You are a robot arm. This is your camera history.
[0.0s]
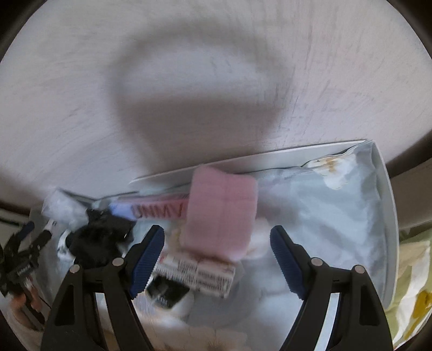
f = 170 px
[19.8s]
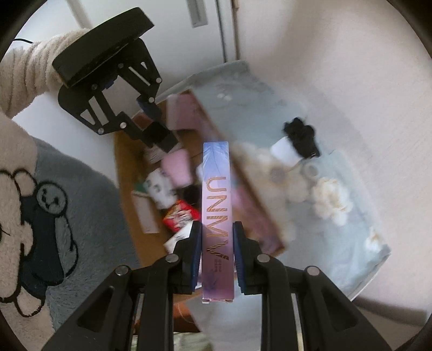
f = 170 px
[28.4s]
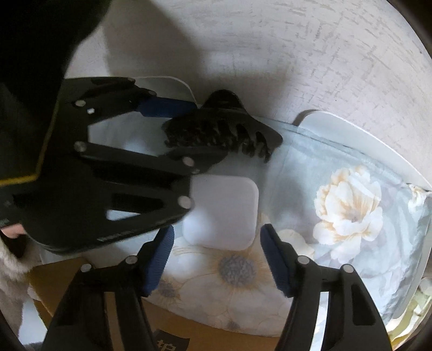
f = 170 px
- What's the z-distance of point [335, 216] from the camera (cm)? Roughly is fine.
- 13 cm
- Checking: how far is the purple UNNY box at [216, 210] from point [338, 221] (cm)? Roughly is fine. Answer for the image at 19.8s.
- 29 cm
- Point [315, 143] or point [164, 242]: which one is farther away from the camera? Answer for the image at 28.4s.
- point [315, 143]
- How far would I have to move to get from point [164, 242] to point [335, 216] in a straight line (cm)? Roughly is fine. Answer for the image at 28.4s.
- 15 cm
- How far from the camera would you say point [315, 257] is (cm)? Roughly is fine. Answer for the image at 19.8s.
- 24 cm
